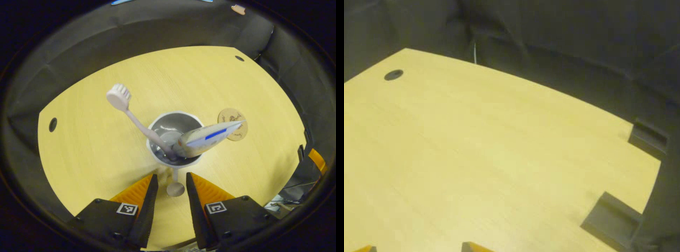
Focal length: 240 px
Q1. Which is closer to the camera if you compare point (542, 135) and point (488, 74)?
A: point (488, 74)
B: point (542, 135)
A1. B

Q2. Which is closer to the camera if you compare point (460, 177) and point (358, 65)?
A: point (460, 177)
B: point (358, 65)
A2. A

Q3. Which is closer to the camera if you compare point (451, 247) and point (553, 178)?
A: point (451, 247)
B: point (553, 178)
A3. A

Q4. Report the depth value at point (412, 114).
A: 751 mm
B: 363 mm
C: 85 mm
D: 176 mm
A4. B

